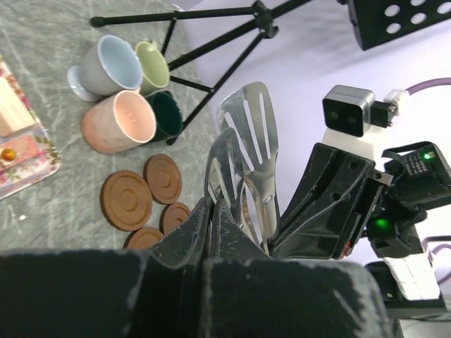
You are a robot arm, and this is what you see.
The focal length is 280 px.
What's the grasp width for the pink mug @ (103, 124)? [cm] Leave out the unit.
8.2
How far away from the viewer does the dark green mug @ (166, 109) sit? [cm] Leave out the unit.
56.0
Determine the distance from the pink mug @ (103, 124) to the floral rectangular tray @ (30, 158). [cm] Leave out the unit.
10.7
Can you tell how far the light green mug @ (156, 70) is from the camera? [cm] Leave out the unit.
54.9
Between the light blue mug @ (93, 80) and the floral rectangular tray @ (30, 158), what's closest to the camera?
floral rectangular tray
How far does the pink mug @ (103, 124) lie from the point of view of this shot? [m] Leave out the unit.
0.419
